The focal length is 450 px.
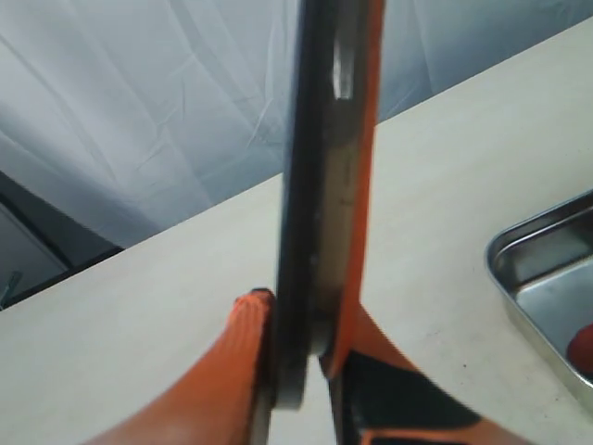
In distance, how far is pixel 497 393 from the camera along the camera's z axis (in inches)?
13.03

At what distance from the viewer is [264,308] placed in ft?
0.334

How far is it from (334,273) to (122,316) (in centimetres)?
51.9

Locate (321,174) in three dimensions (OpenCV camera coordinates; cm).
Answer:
(0.4, -0.4, 6.7)

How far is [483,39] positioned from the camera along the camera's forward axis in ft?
2.424

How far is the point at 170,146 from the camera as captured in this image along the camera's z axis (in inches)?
26.55

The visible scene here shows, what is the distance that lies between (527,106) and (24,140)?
26.15 inches

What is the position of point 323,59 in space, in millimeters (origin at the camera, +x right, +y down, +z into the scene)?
(4, -20, 63)

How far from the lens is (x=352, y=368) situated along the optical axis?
0.079 metres

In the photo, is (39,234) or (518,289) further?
(39,234)

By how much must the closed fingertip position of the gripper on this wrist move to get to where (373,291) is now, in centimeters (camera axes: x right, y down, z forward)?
(7.4, 5.3, 31.8)

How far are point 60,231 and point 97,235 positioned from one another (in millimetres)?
338

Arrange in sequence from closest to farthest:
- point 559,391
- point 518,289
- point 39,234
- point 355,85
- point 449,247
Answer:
point 355,85
point 559,391
point 518,289
point 449,247
point 39,234

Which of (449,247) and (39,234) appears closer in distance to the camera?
(449,247)

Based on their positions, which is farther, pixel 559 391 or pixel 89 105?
pixel 89 105

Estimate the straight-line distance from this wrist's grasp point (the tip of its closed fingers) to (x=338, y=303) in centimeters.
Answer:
4.6

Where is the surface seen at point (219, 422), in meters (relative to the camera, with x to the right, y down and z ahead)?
(-0.010, 0.030, 0.063)

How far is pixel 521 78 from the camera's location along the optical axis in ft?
2.074

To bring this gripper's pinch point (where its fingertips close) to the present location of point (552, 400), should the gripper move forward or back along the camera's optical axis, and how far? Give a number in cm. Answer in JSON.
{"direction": "forward", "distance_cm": 19.6}

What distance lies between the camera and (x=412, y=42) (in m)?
0.701

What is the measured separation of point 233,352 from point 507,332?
340 millimetres

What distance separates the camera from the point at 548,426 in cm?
30.4

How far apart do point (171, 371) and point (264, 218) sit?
0.215 meters

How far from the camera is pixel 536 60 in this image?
65.2 centimetres

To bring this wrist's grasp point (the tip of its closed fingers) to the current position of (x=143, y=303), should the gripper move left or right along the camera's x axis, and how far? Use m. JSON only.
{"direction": "left", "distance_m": 0.181}

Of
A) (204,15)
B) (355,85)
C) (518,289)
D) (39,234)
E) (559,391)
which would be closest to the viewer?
(355,85)

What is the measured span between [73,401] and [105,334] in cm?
7.9
